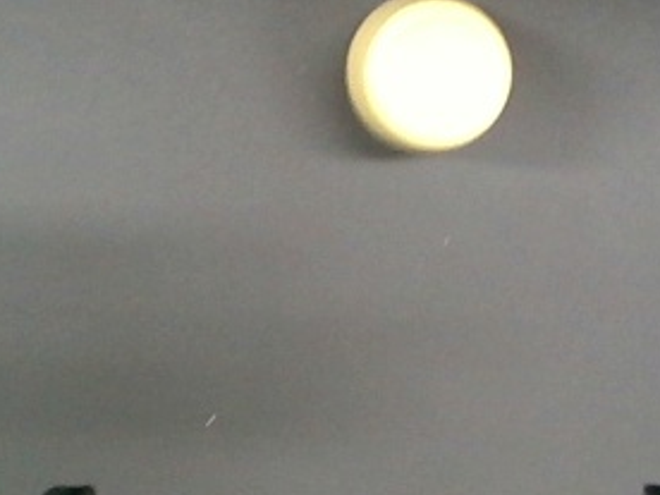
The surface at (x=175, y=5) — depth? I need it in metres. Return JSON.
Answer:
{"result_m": 0.436}
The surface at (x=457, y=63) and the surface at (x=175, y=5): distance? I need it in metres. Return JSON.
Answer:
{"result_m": 0.155}
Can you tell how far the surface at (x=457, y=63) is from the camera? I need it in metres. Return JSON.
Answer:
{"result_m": 0.350}
